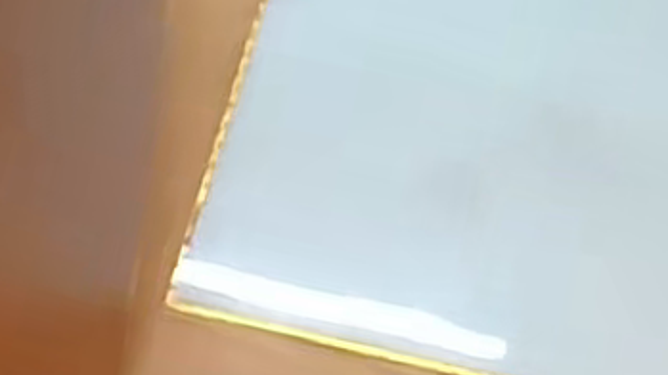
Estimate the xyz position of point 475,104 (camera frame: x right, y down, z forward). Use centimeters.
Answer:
(9.4, -5.5, 90.4)

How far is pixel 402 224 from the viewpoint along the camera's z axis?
2.867 feet

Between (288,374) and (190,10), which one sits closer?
(288,374)

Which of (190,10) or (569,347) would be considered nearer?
(569,347)

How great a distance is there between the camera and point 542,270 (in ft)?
2.819

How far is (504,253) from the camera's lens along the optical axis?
2.836 ft

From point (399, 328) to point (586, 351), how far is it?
0.377ft

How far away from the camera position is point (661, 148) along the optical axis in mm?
876

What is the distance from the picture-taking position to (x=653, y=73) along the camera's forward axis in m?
0.896

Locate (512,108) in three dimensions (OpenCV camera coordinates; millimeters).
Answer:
(117, -53, 901)

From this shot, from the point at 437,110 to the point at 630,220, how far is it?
14.3cm

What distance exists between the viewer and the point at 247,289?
0.838m

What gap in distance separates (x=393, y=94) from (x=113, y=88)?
0.952ft

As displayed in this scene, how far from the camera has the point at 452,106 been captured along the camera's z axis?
2.966 feet

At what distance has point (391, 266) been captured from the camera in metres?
0.860

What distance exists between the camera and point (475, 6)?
93.3 cm

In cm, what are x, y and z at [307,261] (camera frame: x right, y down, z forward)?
(-1.7, 4.6, 85.8)

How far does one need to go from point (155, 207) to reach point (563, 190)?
0.852 feet

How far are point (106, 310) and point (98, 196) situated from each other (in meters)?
0.059

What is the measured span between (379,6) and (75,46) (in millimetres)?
358
